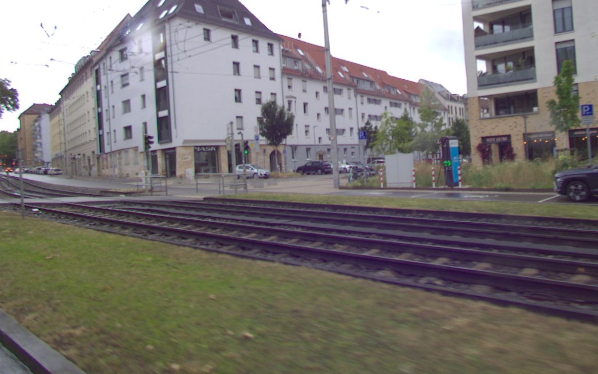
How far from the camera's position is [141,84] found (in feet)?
188

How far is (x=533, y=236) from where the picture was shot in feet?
31.9

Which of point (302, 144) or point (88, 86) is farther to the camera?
point (88, 86)

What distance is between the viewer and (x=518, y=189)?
2044 cm

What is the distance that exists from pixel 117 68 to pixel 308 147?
85.0ft

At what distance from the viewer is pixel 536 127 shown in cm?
3295

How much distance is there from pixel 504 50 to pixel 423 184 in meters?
16.3

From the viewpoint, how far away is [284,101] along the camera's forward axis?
63.1 meters

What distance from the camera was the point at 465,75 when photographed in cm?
3543

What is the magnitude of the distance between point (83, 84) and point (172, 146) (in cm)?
3773

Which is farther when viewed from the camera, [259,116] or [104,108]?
[104,108]

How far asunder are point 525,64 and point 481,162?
303 inches

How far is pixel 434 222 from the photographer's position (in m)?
12.1

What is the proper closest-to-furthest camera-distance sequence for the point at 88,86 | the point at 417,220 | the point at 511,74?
the point at 417,220
the point at 511,74
the point at 88,86

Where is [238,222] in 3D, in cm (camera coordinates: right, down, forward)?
(-169, 94, 1412)

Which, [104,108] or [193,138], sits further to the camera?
[104,108]

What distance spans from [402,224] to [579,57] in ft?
87.3

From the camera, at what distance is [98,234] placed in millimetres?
11593

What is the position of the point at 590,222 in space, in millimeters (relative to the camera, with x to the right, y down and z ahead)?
(6003, 730, 9900)

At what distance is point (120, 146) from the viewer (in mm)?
61931

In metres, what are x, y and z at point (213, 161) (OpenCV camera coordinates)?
(-10.35, -3.03, 60.93)

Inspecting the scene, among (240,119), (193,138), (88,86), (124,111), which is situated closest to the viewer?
(193,138)

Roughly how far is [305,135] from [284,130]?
16.9m
